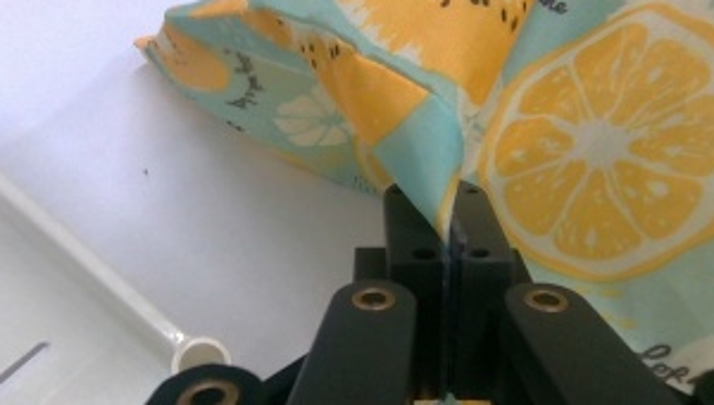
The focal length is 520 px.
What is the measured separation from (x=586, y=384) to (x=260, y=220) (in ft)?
0.569

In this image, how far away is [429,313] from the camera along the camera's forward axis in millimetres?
89

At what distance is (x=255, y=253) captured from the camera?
0.210 m

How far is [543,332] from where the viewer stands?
0.223 feet

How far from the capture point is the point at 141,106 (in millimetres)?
233

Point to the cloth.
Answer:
[605,151]

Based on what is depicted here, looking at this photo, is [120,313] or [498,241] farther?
[120,313]

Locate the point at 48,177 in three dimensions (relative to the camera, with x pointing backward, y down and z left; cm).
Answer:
(-20.9, -0.9, 11.8)

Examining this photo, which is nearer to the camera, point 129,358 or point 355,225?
point 129,358

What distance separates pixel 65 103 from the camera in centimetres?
22.6

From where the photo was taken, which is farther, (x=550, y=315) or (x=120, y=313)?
(x=120, y=313)

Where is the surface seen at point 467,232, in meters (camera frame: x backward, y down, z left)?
(-0.093, 0.006, -0.020)

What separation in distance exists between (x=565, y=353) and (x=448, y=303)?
29 mm

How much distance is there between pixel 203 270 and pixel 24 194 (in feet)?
0.236

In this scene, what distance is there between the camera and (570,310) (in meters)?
0.073

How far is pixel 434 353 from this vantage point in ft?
0.300

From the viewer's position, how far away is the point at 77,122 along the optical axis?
0.223m

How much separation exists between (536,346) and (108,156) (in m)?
0.200
